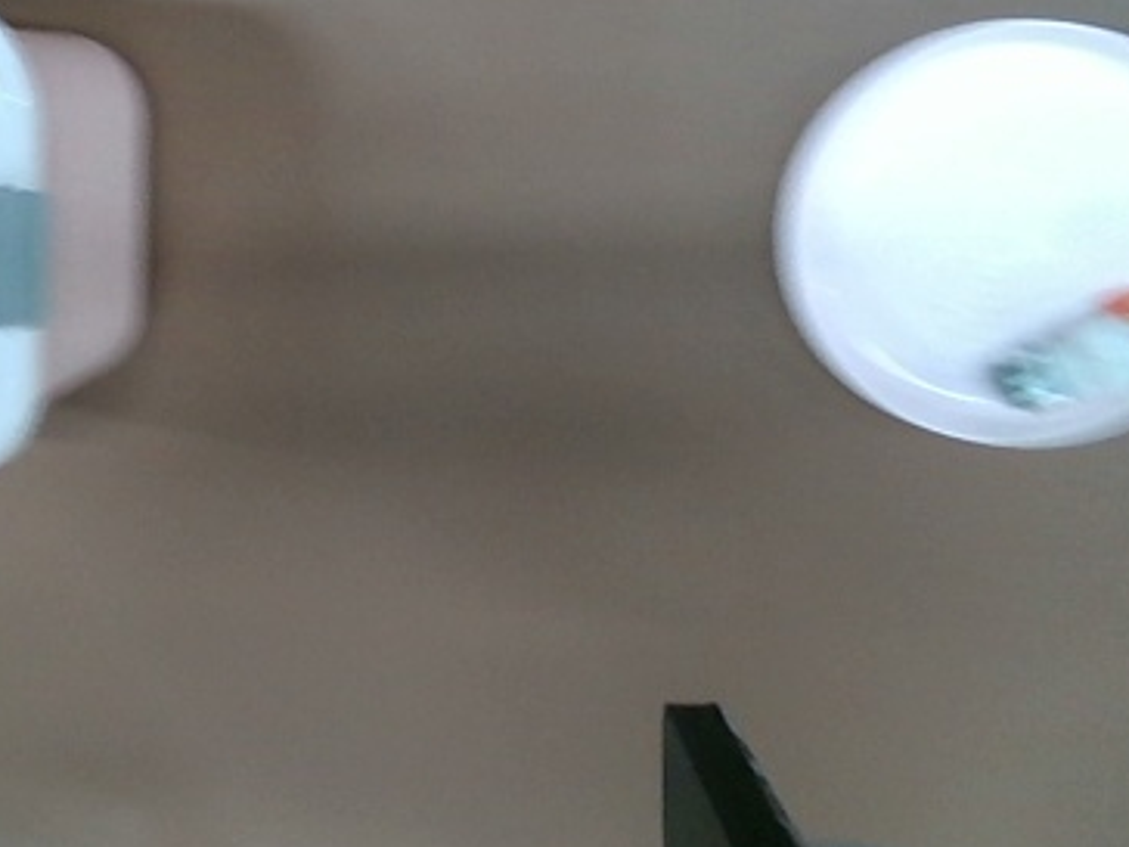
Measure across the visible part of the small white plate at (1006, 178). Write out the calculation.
Physical size ≈ 18.4 cm
Edge pixels: (1028, 20), (1028, 445)
Size in the image = 445 - 20 = 425 px
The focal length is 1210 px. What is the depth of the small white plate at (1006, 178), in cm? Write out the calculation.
Distance from the camera = focal length · physical size / size in the image = 1210 · 18.4 / 425 = 52.4 cm
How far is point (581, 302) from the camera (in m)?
0.610
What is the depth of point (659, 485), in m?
0.612
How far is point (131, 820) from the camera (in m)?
0.795
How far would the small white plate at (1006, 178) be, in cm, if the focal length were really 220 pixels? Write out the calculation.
Distance from the camera = focal length · physical size / size in the image = 220 · 18.4 / 425 = 9.5 cm
